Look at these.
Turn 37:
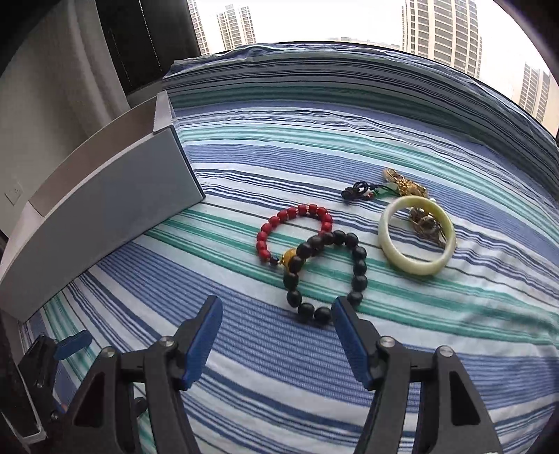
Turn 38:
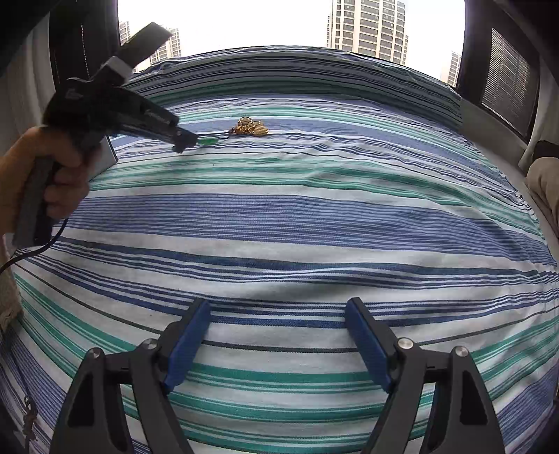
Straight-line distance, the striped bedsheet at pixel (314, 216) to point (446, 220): 5.4 inches.
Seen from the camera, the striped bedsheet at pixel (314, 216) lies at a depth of 6.4 inches.
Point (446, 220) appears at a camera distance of 6.4 inches.
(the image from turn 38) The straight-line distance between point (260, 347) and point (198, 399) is 1.8 inches.
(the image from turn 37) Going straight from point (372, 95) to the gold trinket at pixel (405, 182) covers 10.0 inches.
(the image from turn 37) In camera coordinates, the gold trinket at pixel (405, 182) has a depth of 7.4 inches.
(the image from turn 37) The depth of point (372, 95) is 12.2 inches.
